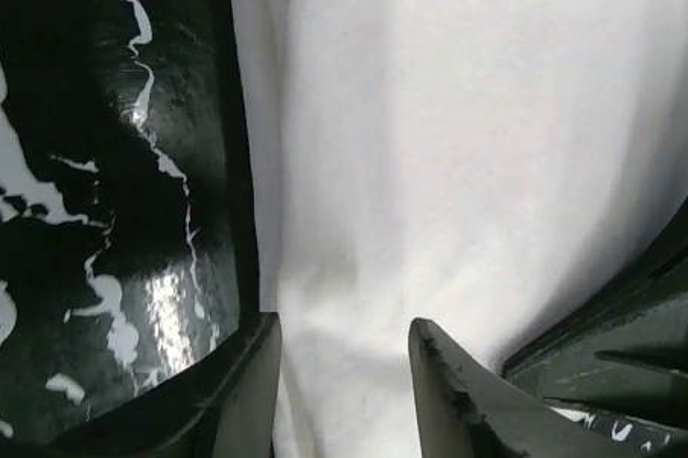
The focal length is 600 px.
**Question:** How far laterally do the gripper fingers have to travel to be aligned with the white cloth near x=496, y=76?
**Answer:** Estimate: 4.8 centimeters to the right.

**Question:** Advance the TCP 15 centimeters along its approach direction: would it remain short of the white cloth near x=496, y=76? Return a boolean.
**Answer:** False

